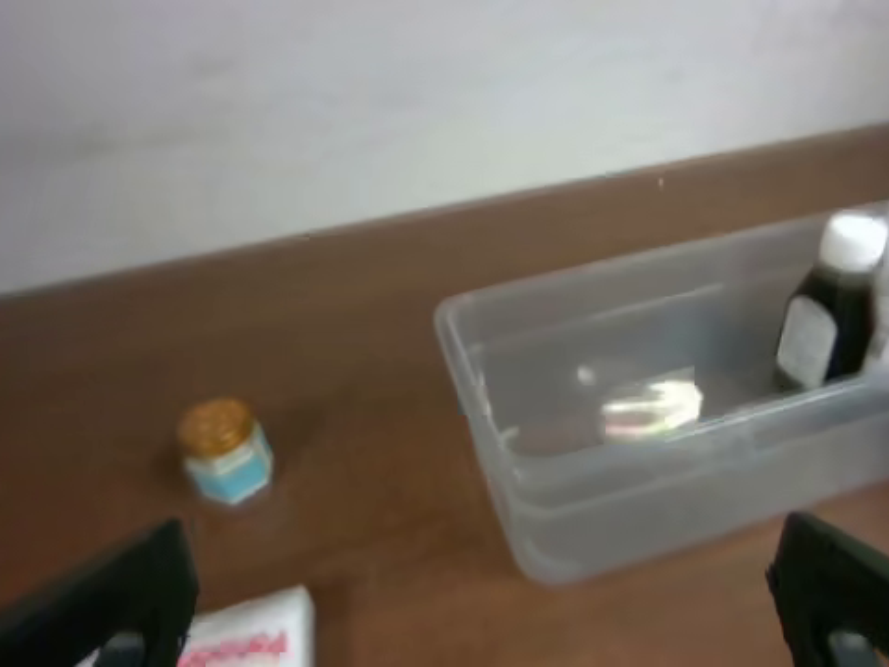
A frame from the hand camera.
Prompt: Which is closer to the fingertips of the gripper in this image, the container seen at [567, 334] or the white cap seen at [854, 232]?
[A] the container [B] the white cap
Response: A

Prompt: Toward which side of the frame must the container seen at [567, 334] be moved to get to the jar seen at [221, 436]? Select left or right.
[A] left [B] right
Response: A

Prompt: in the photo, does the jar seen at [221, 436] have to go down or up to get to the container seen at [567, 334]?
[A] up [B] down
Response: A

